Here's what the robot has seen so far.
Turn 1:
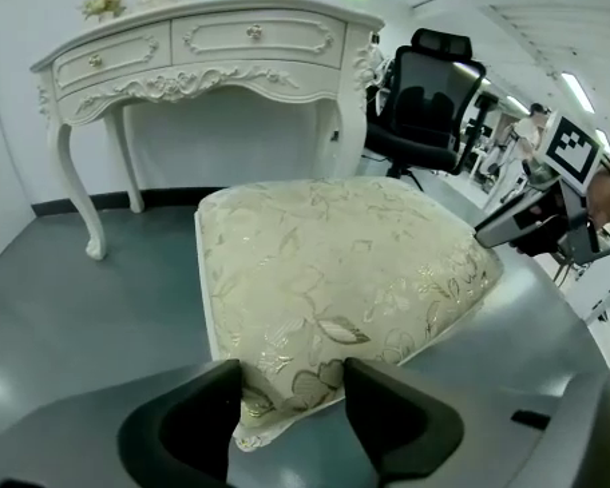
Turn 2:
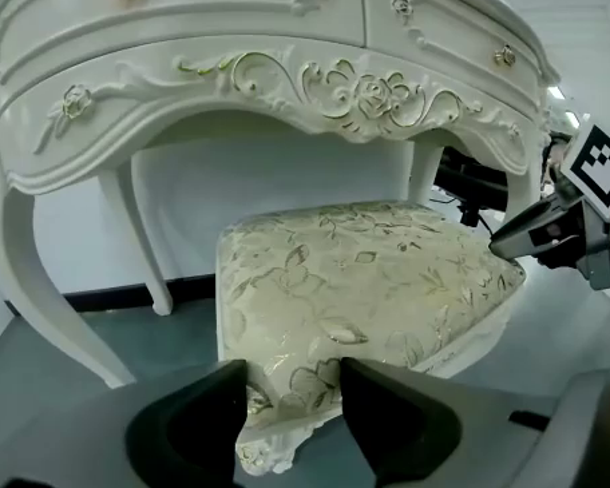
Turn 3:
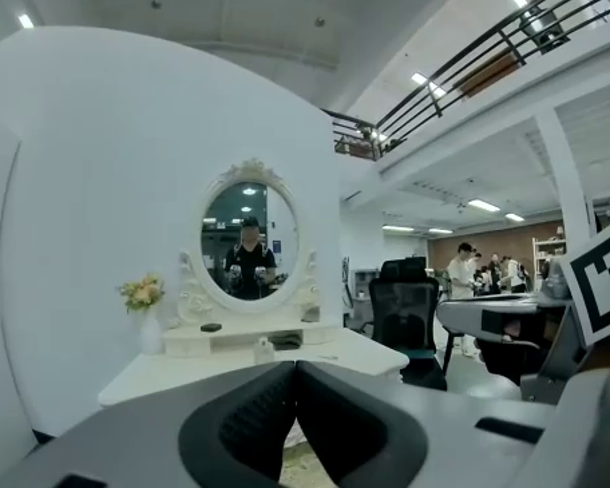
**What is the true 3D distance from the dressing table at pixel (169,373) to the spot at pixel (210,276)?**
About 17.1 inches.

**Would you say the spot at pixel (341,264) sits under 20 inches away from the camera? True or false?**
False.

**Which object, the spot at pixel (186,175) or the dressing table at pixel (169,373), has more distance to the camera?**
The spot at pixel (186,175).

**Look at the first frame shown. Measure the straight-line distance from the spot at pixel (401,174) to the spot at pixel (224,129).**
About 35.4 inches.

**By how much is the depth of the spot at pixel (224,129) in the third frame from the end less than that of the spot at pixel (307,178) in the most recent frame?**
10.2 inches.

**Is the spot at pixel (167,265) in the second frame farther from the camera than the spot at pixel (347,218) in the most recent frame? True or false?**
False.

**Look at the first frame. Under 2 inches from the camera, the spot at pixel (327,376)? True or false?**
False.

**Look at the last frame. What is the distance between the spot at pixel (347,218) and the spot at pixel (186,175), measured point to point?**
About 153.9 inches.

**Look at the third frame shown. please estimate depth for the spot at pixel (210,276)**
About 32.8 inches.

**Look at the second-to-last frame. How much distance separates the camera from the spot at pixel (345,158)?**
About 24.7 inches.

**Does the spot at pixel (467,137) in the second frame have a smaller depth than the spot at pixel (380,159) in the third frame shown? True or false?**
True.

